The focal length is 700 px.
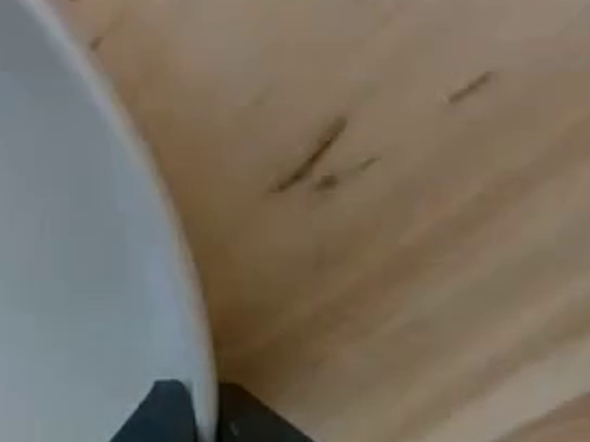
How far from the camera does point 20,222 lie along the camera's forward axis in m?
0.103

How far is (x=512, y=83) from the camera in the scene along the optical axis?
0.095m

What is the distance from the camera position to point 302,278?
0.104m

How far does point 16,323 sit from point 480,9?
81 mm

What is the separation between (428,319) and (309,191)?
2.5cm

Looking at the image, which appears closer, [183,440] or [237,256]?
[183,440]

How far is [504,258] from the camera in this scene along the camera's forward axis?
102 millimetres

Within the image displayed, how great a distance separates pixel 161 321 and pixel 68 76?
0.123 ft

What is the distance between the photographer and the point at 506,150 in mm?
98

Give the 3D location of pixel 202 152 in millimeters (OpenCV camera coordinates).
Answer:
(-13, -9, 98)

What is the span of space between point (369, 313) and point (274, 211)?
0.067ft

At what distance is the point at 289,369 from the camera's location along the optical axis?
0.354ft

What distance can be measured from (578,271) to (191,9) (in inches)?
2.42

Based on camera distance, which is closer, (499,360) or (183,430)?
(183,430)

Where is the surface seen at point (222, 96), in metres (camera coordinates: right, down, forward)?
(-0.010, -0.017, 0.096)

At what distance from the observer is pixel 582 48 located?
0.094 meters

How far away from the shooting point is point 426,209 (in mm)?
100

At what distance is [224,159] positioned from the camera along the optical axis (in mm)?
99

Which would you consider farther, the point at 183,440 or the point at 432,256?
the point at 432,256

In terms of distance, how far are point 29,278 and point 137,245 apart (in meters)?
0.021

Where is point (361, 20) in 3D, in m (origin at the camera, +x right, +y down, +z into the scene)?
(0.007, -0.025, 0.093)
